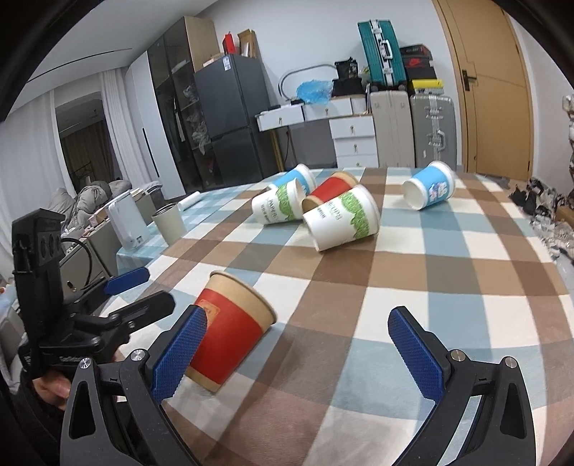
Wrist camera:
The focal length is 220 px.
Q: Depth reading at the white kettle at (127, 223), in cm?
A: ~73.0 centimetres.
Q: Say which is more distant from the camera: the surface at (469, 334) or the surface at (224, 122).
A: The surface at (224, 122).
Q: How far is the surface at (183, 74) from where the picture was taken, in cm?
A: ~193.7 centimetres.
